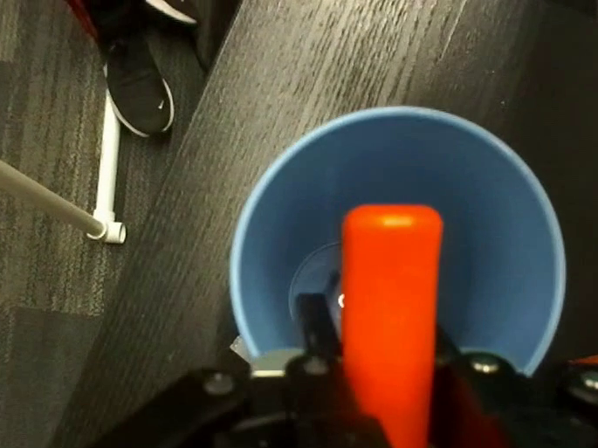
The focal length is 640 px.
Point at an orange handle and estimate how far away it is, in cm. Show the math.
Position in the image: (391, 232)
Edges: (342, 339), (434, 345)
Size in the image = √((434 - 342)² + (345 - 339)²) = 92 px
Real size ≈ 1.9 cm
Depth = focal length · real size / size in the image = 640 · 1.9 / 92 = 13.2 cm
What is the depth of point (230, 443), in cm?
11.6
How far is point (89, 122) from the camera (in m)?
1.342
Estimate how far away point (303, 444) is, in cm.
10.2
